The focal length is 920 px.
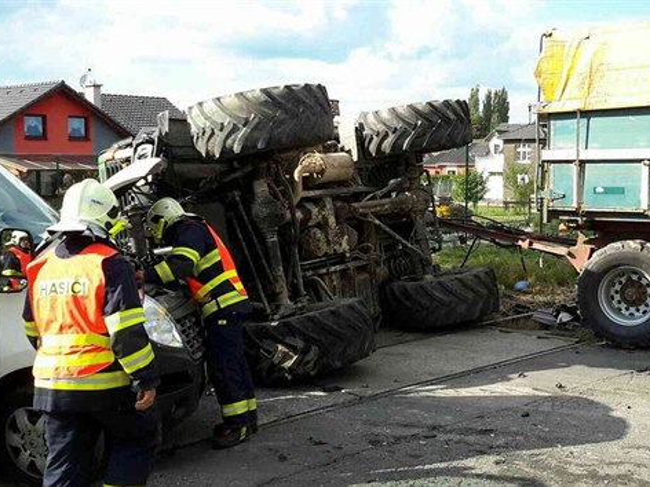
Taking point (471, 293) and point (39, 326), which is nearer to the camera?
point (39, 326)

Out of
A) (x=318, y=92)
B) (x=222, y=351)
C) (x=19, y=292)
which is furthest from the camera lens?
(x=318, y=92)

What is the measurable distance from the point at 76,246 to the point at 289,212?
13.0ft

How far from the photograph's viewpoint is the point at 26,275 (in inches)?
174

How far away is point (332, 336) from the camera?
7.22 metres

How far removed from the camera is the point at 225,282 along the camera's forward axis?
6.12 m

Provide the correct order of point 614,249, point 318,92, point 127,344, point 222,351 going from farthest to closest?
point 614,249
point 318,92
point 222,351
point 127,344

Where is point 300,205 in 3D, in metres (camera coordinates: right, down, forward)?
(-0.23, -0.36, 8.62)

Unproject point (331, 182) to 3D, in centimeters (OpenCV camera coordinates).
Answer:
(6, -62, 925)

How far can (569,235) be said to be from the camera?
445 inches

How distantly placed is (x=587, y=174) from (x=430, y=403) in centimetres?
342

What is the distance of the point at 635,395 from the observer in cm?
700

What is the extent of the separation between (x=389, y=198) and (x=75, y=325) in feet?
19.5

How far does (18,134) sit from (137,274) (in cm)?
3633

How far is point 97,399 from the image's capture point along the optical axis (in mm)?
4003

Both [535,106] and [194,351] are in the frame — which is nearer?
[194,351]

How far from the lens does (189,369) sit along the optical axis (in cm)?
517

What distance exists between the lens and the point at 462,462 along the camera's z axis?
17.7 feet

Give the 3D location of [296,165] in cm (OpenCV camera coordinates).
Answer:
(-26, -72, 844)

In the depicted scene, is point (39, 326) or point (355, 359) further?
point (355, 359)

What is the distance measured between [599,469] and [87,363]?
296cm

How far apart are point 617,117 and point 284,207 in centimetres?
341

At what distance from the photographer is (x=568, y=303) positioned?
1134 centimetres
